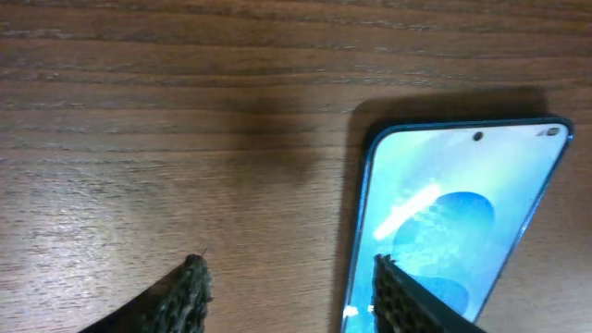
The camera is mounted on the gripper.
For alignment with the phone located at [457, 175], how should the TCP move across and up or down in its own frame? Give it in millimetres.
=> Right 60 millimetres; up 21 millimetres
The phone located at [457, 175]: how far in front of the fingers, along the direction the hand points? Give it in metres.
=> Approx. 0.026 metres
